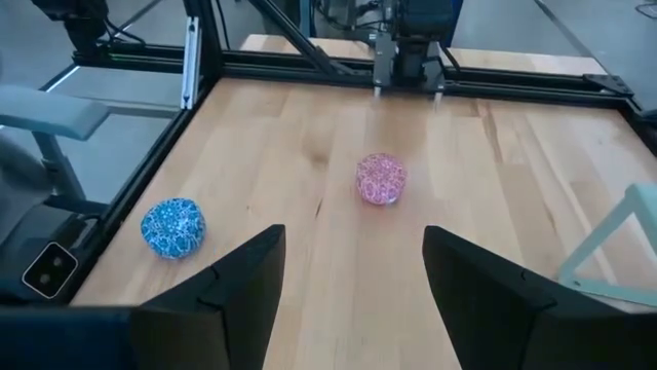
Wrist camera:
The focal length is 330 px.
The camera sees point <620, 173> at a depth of 0.466 m.
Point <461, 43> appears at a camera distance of 2.603 m.
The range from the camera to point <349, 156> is 0.482 m.
